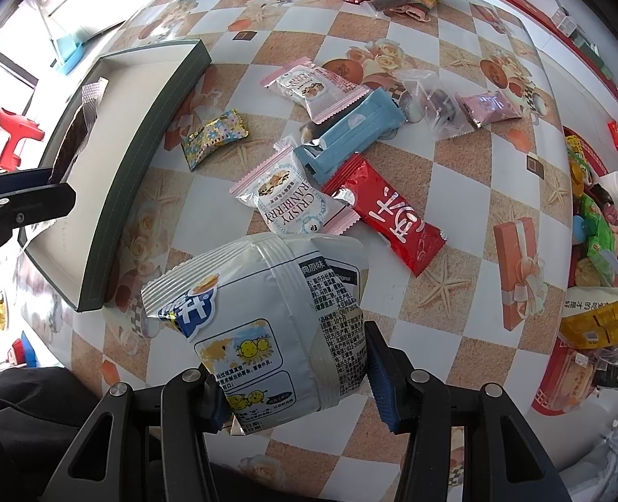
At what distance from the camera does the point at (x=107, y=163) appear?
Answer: 7.9 inches
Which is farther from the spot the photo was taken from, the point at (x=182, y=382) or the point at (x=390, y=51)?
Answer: The point at (x=390, y=51)
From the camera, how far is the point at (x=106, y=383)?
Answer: 7.2 inches
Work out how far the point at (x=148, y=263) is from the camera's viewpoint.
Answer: 7.6 inches
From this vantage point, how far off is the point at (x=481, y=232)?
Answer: 7.1 inches
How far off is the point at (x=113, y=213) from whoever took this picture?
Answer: 6.9 inches
